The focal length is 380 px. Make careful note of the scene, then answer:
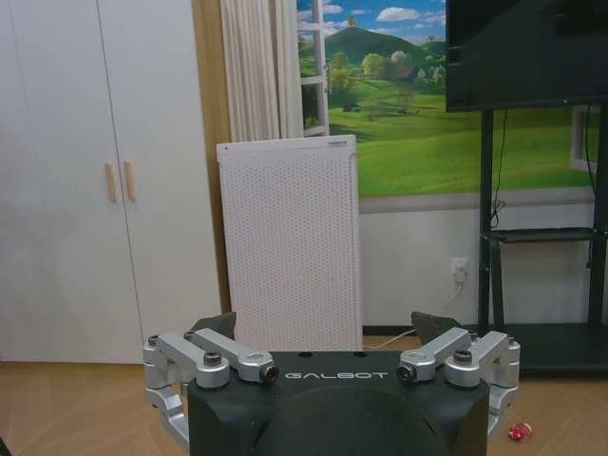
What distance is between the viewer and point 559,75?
1538mm

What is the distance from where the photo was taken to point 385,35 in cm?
183.8

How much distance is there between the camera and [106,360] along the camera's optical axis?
1806 mm

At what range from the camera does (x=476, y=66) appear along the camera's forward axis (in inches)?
61.64

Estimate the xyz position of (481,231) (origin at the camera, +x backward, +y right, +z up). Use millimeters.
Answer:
(-1807, 853, 11)

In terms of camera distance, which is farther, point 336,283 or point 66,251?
point 66,251

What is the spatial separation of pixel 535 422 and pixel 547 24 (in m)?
1.551

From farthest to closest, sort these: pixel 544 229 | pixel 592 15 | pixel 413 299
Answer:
pixel 413 299 > pixel 544 229 > pixel 592 15

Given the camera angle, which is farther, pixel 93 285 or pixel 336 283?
pixel 93 285

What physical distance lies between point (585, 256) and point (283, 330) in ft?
5.128

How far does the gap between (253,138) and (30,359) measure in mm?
1579

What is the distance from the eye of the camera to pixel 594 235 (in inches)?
63.64

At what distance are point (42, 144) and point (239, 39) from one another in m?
1.023

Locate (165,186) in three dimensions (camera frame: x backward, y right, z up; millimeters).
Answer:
(-1604, -599, 201)

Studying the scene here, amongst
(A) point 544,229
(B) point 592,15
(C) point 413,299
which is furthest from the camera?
(C) point 413,299

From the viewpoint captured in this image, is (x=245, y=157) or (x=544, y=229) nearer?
(x=245, y=157)

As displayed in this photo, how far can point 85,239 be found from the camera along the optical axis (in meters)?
1.704

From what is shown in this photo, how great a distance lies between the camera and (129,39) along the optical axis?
1518 mm

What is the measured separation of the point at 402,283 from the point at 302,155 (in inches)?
38.38

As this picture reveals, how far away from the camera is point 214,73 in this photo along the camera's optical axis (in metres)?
1.673

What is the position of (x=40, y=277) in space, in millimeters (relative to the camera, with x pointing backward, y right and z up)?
(-1775, -1267, -212)

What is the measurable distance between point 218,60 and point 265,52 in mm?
225

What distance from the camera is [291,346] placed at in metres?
1.621
